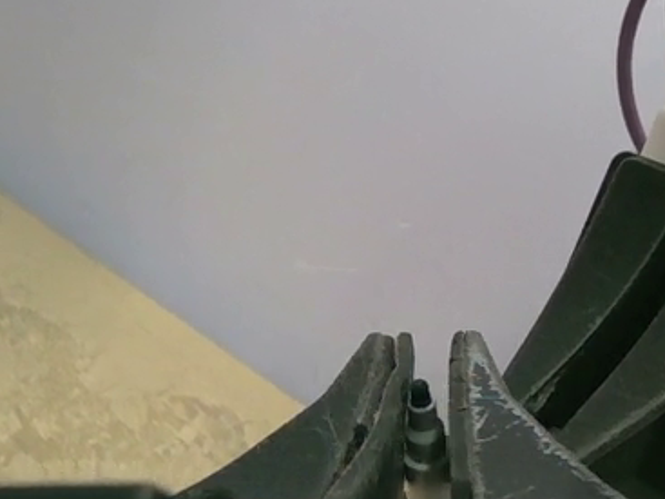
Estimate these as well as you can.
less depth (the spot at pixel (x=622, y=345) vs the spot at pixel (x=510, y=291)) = spot at pixel (x=622, y=345)
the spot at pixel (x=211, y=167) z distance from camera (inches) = 28.2
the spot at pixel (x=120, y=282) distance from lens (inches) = 27.9
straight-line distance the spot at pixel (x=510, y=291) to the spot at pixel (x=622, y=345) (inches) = 20.7
